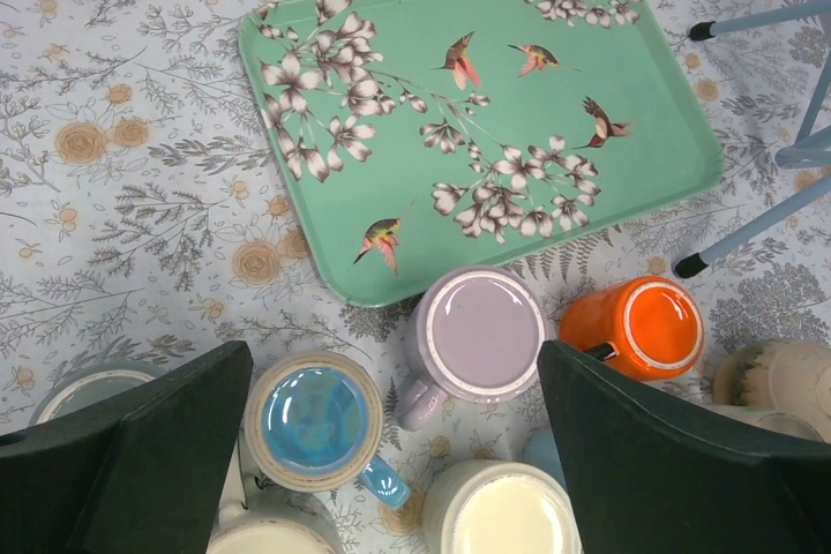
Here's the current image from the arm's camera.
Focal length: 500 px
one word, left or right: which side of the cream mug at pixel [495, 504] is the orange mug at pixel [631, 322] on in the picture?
right
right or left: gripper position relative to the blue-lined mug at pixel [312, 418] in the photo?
right
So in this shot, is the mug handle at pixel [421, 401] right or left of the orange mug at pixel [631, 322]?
left
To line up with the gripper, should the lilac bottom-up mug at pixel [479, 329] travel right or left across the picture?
left
